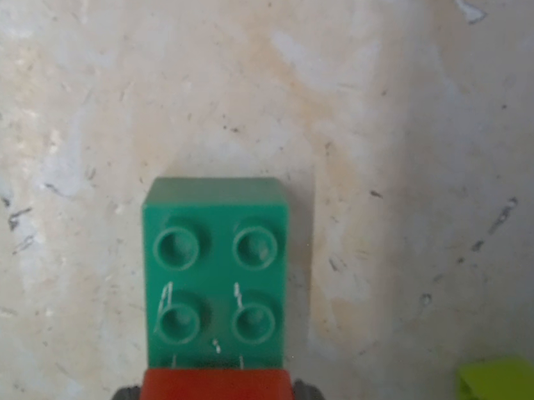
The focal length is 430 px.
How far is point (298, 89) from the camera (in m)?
0.10
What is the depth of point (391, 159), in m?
0.11
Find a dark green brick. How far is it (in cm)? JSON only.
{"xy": [214, 222], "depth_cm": 8.9}
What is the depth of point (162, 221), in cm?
8.9
